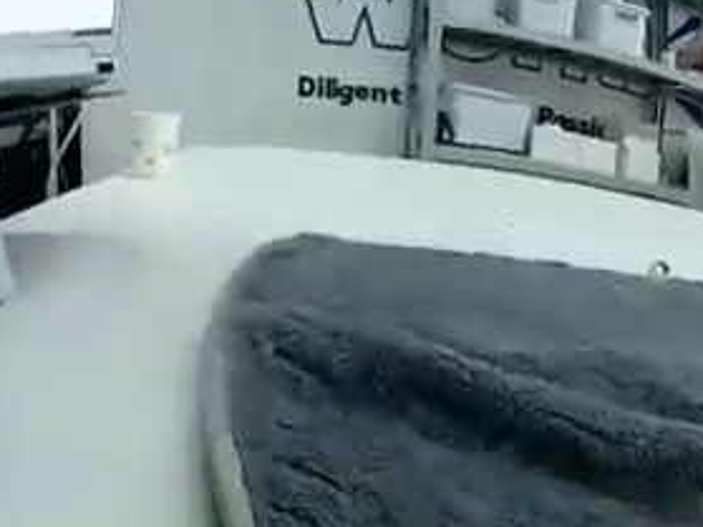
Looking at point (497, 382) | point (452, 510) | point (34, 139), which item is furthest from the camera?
point (34, 139)

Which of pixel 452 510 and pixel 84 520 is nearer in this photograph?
pixel 84 520

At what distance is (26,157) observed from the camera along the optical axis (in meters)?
2.228

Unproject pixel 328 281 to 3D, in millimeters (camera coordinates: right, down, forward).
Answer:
(-13, 10, 304)

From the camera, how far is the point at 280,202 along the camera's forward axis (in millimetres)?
538

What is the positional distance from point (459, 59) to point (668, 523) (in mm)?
2843

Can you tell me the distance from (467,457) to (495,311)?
0.456 ft

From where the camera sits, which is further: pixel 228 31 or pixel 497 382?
pixel 228 31

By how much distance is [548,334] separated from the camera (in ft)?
0.865

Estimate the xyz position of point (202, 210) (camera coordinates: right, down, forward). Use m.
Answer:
(-0.137, -0.051, 0.483)

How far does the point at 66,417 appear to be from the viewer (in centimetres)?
16.1

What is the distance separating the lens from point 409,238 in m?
0.446

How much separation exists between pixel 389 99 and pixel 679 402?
2.695 m

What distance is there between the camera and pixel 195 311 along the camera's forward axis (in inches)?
10.22

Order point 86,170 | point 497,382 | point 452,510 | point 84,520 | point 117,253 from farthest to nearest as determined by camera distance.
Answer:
point 86,170 → point 117,253 → point 497,382 → point 452,510 → point 84,520

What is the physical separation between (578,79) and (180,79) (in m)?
2.194

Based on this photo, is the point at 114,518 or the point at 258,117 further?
the point at 258,117

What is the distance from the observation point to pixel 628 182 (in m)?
2.400

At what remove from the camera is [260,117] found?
2715 mm

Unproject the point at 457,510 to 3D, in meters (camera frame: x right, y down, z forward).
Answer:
(0.033, 0.068, 0.138)

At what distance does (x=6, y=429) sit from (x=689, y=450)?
23.5cm

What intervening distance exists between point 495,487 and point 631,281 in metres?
0.309

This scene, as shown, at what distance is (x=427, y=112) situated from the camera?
2.197 metres
